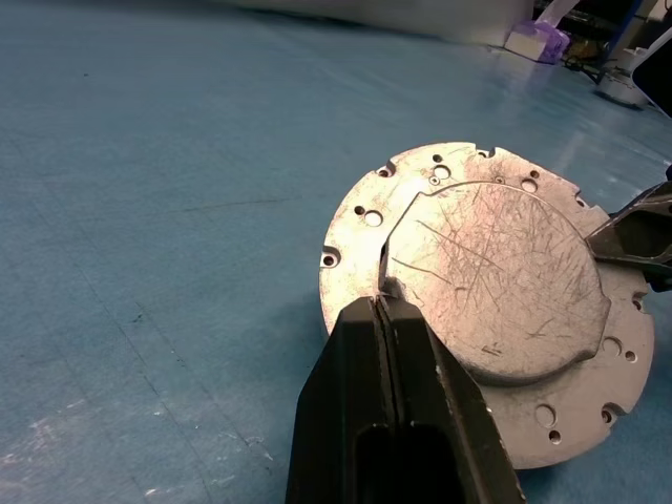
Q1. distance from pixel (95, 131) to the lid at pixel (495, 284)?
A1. roughly 20.4 cm

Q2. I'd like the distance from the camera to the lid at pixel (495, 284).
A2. roughly 10.7 cm

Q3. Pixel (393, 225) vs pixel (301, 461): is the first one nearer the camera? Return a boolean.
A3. false

